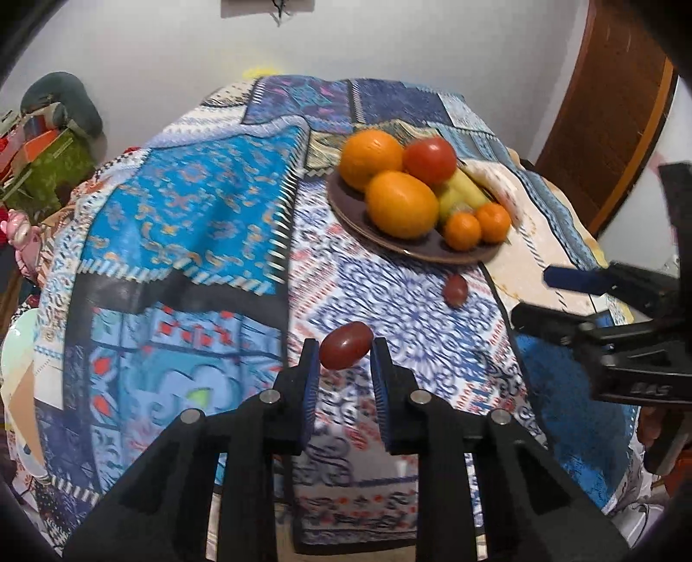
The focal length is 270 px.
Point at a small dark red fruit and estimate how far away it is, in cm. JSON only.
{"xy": [347, 344], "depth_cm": 11.8}
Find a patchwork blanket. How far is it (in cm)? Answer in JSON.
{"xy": [205, 252], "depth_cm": 19.0}
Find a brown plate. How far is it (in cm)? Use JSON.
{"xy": [347, 202], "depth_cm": 24.7}
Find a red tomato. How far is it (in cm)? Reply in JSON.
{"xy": [428, 158], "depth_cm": 20.7}
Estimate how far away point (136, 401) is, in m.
0.110
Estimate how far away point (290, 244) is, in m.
0.211
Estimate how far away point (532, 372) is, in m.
0.159
